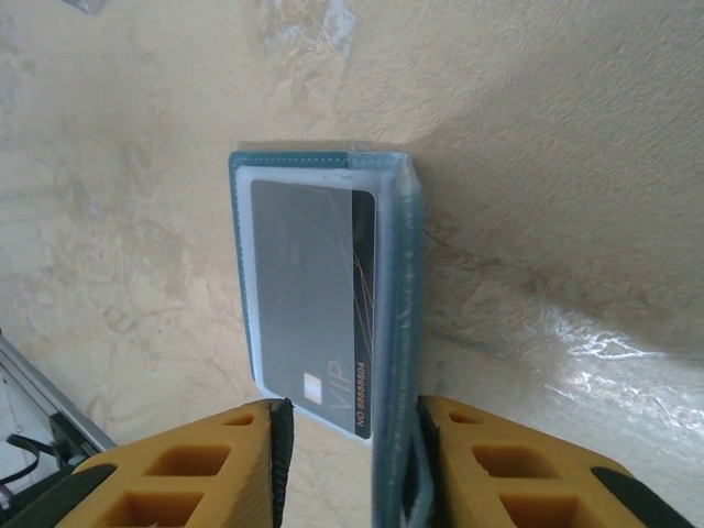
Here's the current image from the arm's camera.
Along the camera's depth axis, how much farther is point <243, 25> than point <653, 370>? -> 0.054 m
I want to know how far point <85, 89> is from the camera. -> 0.244 m
Estimate depth: point <266, 488>. -> 0.078 m
Work out how far point <243, 25> is from point <184, 244>. -> 0.109 m
Could you estimate how far point <663, 288> is from the camera? -> 0.097 m
Say the depth of point <609, 494>. -> 0.056 m
Depth to point <184, 244>, please. -> 0.219 m
